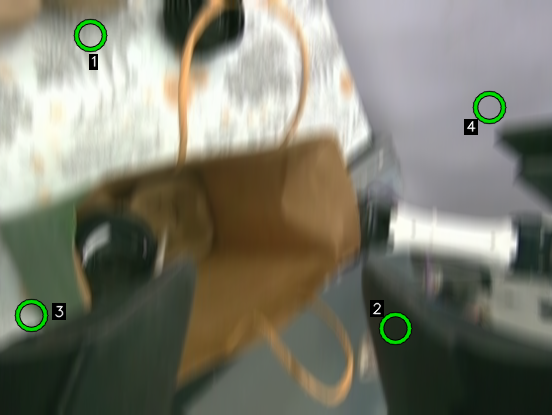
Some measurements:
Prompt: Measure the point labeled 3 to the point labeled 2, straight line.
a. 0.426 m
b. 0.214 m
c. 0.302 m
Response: a

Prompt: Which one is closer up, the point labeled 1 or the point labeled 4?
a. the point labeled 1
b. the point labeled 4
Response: a

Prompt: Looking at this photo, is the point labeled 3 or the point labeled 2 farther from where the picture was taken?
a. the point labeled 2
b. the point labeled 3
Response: b

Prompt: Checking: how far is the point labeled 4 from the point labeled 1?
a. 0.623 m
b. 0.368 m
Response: a

